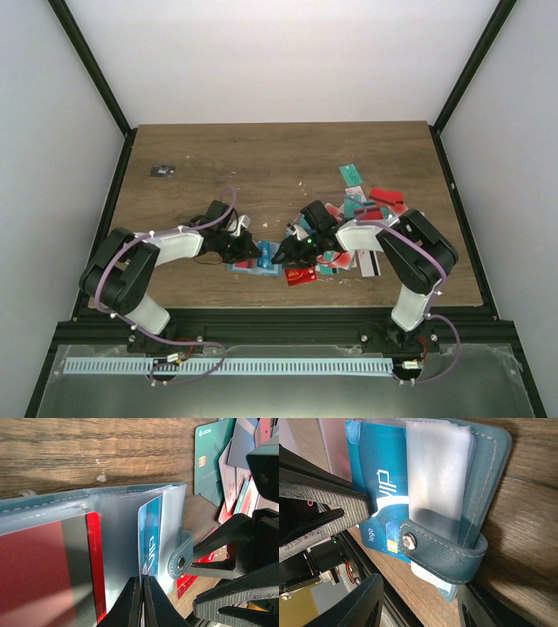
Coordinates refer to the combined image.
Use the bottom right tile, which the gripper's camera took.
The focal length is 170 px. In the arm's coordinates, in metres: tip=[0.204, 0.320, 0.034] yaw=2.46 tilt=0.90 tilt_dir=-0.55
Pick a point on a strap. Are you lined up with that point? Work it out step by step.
Strap: at (440, 549)
Where the gripper would land if it went straight down: (435, 574)
Error right in the image ≈ 0.010 m
Error up in the image ≈ 0.030 m
Image right, in the arm's axes = (cos(yaw), sin(yaw)) = (cos(2.46), sin(2.46)) = (-0.777, 0.630)
Image up, in the arm's axes = (-sin(yaw), cos(yaw)) = (-0.630, -0.777)
Move = error right * image right + error up * image up = 0.010 * (-0.777, 0.630) + 0.030 * (-0.630, -0.777) = (-0.027, -0.017) m
Target = tip + move = (0.204, 0.320) + (-0.027, -0.017) = (0.177, 0.303) m
Length of the move = sqrt((-0.027)^2 + (-0.017)^2) = 0.032 m
Lined up (within 0.02 m)? 0.032 >= 0.02, so no
